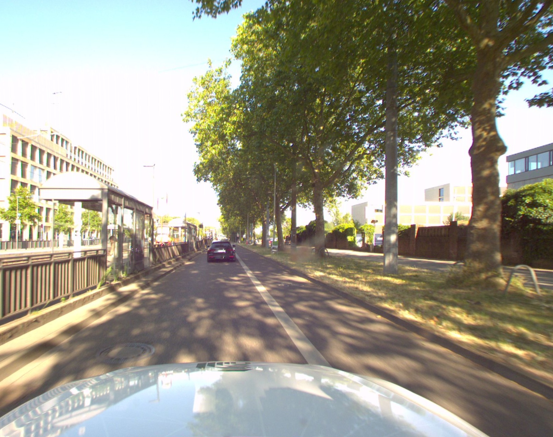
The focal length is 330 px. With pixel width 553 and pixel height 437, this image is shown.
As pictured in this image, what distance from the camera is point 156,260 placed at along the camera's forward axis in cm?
1433

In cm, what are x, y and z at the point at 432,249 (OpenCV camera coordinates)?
(1094, 230, 2647)

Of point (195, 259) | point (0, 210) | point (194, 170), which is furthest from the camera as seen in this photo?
point (0, 210)

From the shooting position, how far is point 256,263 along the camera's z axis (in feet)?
64.8

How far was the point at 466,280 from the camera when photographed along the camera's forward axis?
30.1 feet

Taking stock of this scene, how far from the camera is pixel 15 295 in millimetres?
4292

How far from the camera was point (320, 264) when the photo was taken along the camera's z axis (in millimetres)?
17902

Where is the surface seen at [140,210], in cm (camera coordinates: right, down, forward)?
(-510, -29, 1167)

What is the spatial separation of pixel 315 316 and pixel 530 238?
1642 cm

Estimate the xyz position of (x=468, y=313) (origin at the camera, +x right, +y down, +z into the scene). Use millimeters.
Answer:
(3415, 1745, 6738)

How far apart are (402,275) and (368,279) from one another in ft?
7.91

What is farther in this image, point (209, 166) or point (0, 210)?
point (0, 210)

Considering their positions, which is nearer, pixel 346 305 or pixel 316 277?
pixel 346 305

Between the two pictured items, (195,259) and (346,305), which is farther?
(195,259)

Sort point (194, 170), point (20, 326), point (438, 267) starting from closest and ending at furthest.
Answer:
1. point (20, 326)
2. point (438, 267)
3. point (194, 170)

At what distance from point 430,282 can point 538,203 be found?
10.8 metres

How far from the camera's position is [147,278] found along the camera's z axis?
11078mm

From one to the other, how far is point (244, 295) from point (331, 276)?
4.15 meters

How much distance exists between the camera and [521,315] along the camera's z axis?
21.9ft

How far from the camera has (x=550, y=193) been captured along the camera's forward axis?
18.2 meters

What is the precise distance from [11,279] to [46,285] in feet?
3.24

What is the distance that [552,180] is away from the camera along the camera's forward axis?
19.0 metres

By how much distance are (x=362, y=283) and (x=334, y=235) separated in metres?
37.9
